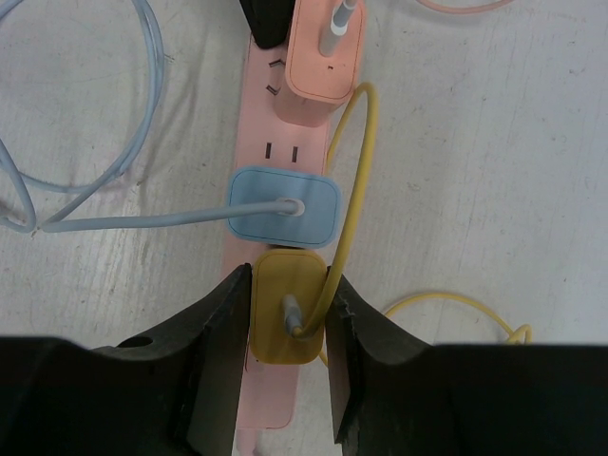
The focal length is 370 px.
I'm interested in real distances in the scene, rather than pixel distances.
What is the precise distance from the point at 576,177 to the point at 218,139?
0.221 metres

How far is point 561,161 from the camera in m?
0.230

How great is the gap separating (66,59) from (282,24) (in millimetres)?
114

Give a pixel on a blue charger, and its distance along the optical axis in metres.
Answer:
(283, 206), 0.123 metres

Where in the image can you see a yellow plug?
[276, 332]

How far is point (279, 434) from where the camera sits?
0.696 feet

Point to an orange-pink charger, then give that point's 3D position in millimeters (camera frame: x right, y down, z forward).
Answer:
[322,60], at (7, -63, 134)

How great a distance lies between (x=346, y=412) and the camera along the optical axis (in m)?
0.081

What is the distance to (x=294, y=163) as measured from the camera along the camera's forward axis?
0.571ft

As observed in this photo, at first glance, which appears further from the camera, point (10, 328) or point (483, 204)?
point (483, 204)

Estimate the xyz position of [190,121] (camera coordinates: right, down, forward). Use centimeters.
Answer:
(-6.0, -5.9, 19.5)

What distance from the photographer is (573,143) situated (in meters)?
0.231

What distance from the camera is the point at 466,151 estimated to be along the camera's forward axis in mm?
220

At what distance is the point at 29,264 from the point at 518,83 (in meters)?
0.292

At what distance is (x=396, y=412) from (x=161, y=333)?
53mm

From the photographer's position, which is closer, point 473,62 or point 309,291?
point 309,291

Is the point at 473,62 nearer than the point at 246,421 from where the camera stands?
No

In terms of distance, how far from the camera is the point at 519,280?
0.756 ft

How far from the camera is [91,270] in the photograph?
0.630ft

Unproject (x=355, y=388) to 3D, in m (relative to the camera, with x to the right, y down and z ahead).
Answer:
(0.009, 0.028, 0.067)
